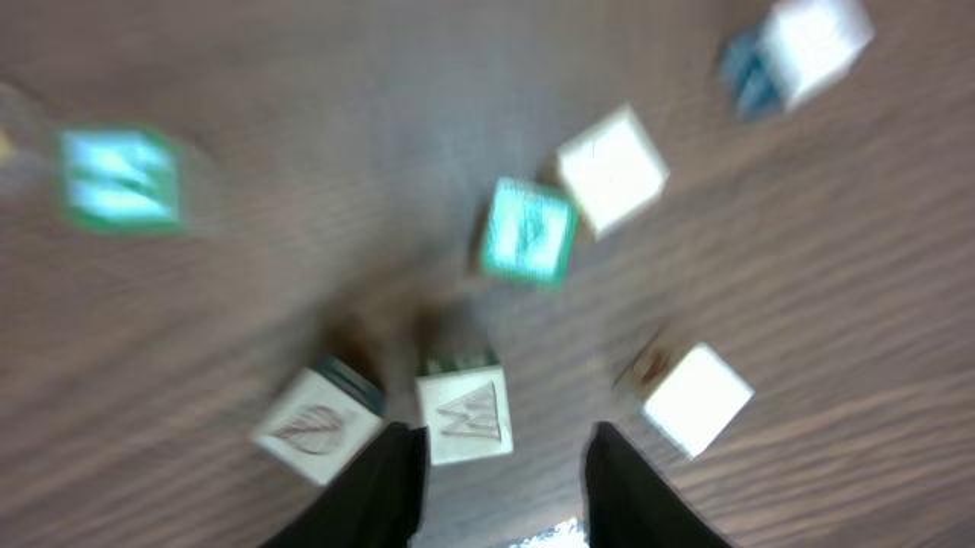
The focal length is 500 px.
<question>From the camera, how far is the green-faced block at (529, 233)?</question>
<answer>16.9 cm.</answer>
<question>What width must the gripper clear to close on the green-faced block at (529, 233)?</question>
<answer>2.9 cm.</answer>
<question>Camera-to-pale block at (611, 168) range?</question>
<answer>17.1 cm.</answer>
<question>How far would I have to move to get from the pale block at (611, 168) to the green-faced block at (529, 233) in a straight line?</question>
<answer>3.7 cm.</answer>
